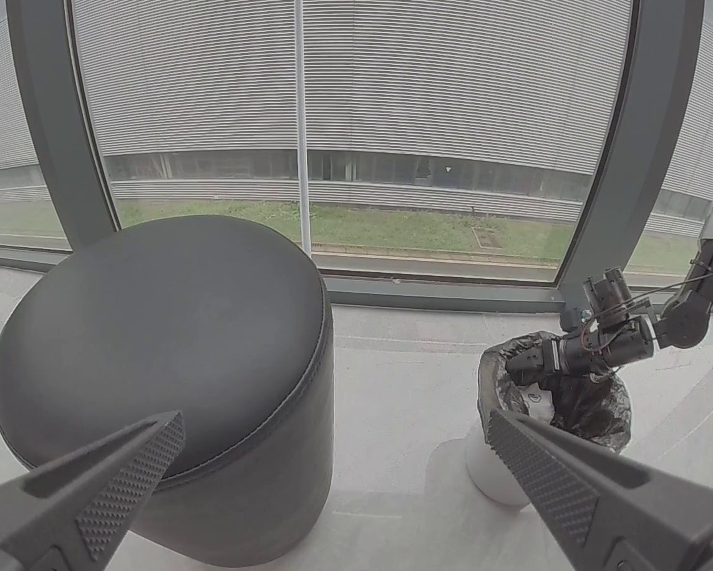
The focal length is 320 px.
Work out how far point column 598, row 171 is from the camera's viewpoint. 66.9 centimeters
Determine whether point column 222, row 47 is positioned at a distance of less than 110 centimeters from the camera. yes
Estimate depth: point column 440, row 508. 51.3 centimeters
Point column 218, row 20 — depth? 48.7 centimeters
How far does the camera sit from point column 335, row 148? 67.8 centimeters
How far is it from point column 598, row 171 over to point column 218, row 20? 92.9 centimeters
